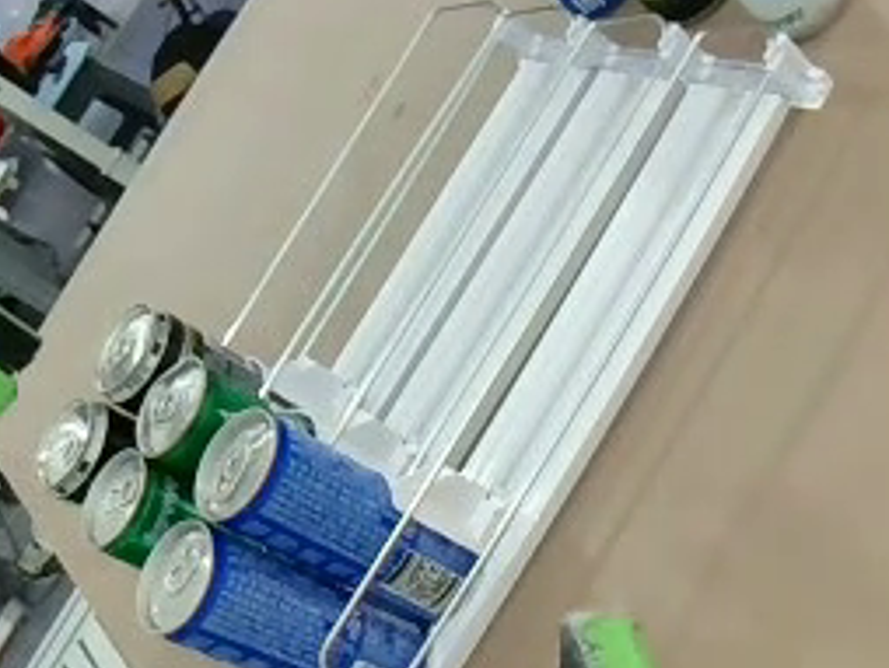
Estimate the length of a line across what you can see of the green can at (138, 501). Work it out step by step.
True span: about 4.6 cm
Edges: (97, 544), (163, 477)
Span in the image = sqrt((163 - 97)^2 + (544 - 477)^2) = 94 px
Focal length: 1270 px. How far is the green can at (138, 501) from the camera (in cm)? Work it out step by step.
Depth = focal length * true span / span in the image = 1270 * 4.6 / 94 = 62.1 cm
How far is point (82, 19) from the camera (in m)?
4.015
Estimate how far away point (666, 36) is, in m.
0.647
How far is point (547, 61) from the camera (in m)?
0.745
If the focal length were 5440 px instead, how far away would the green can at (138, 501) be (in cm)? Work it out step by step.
Depth = focal length * true span / span in the image = 5440 * 4.6 / 94 = 266.2 cm
